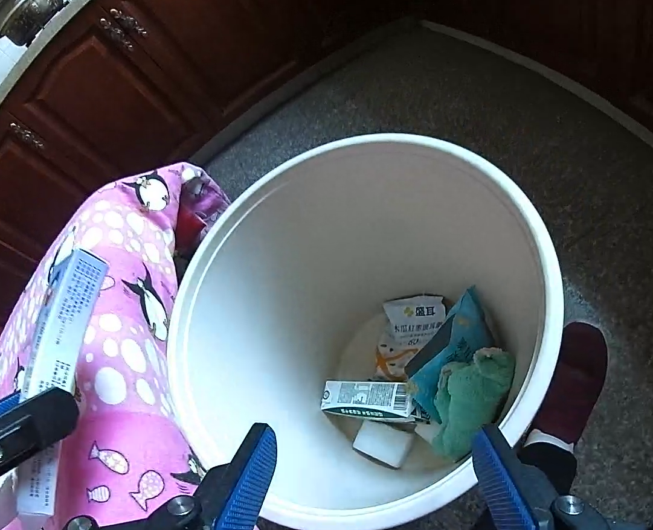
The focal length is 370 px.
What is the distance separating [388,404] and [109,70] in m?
1.156

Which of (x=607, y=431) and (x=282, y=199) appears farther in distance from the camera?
(x=607, y=431)

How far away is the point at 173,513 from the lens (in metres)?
0.065

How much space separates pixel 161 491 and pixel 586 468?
1.935 ft

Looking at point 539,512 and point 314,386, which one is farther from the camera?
point 314,386

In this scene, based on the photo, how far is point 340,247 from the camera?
365mm

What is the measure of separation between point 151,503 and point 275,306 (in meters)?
0.240

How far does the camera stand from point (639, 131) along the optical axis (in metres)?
0.590

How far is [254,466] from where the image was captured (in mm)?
92

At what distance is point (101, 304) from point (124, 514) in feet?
0.441

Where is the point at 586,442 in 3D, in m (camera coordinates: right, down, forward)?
(0.407, 0.262, 0.431)

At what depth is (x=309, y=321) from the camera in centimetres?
40.6

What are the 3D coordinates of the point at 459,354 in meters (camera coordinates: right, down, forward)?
(0.124, 0.081, 0.323)

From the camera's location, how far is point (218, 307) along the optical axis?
0.988 ft

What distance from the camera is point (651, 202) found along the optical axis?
548mm

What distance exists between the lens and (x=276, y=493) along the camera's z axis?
0.188 m

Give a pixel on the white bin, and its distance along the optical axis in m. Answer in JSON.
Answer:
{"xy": [541, 283], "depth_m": 0.172}

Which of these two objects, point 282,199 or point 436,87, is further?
point 436,87
